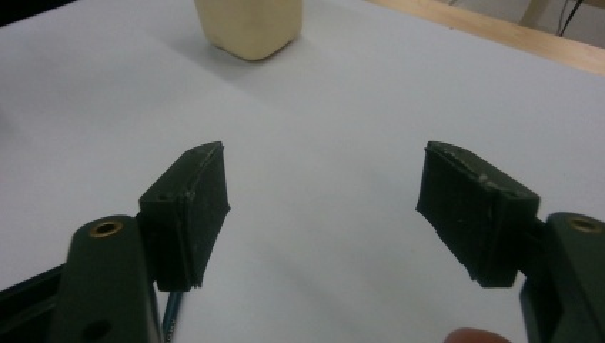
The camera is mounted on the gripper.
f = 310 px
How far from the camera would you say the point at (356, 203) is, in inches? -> 8.1in
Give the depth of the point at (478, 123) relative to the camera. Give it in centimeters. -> 24.9cm
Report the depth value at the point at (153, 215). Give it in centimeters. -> 7.1cm
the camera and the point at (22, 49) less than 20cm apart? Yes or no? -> no
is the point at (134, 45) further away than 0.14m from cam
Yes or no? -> yes
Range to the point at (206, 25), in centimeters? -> 29.9cm
